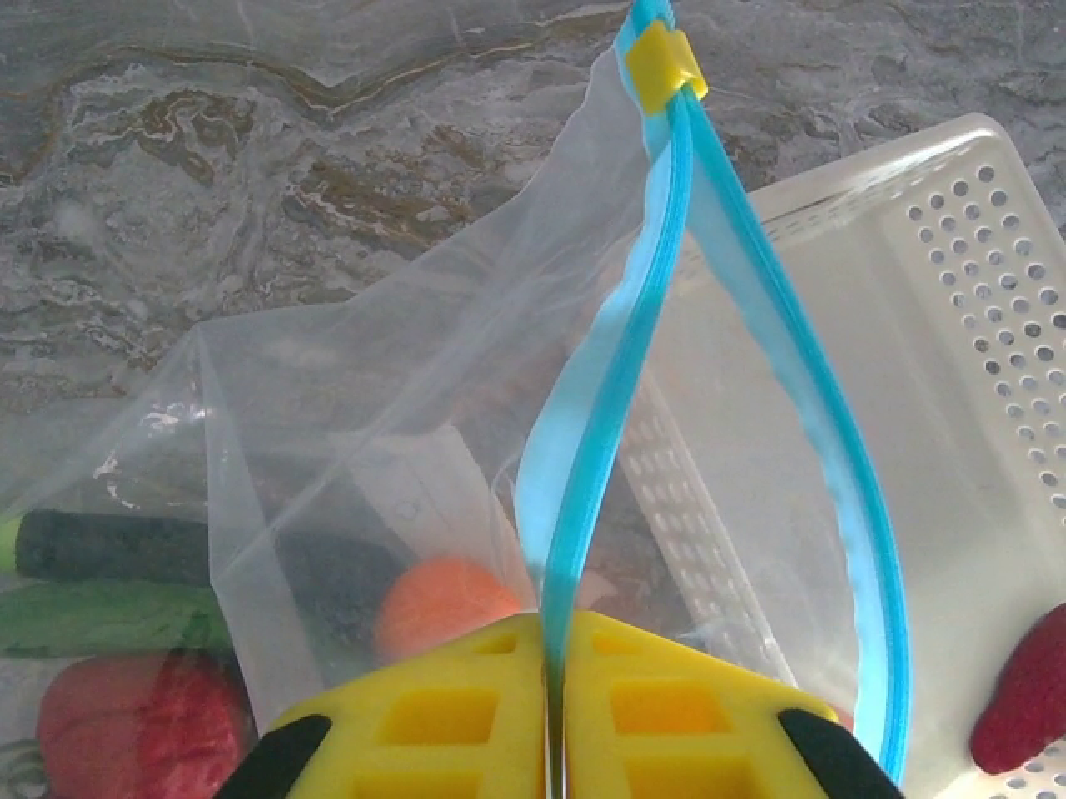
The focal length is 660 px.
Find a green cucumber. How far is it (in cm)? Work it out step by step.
Position in the image: (90, 616)
Edge pixels: (115, 581), (115, 653)
Apparent span = 653 − 581 = 72 px
True span ≈ 2.7 cm
Depth = focal length × true span / apparent span = 660 × 2.7 / 72 = 24.8 cm
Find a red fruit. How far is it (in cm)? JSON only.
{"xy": [1023, 719], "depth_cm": 34.4}
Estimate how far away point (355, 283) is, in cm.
31.6
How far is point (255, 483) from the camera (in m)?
0.289
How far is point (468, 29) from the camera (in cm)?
35.8
